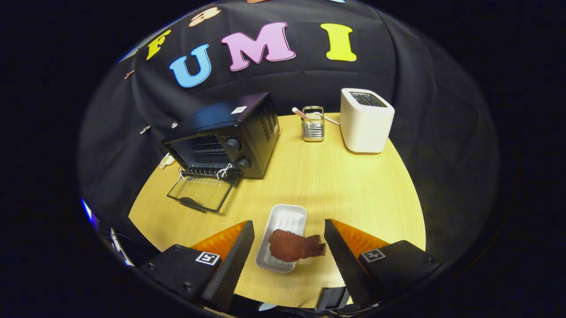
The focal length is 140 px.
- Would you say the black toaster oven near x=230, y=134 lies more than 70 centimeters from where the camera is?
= no
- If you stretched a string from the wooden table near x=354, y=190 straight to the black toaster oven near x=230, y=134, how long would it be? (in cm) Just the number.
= 29.9
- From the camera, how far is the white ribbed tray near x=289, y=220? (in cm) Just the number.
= 25.8
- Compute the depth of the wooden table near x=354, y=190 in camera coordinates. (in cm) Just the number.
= 29.6
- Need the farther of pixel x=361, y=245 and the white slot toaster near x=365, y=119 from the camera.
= white slot toaster near x=365, y=119
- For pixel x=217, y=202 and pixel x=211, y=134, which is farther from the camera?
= pixel x=217, y=202
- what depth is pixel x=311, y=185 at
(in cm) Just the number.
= 33.4
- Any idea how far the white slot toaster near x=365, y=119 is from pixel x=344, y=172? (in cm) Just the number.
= 16.0
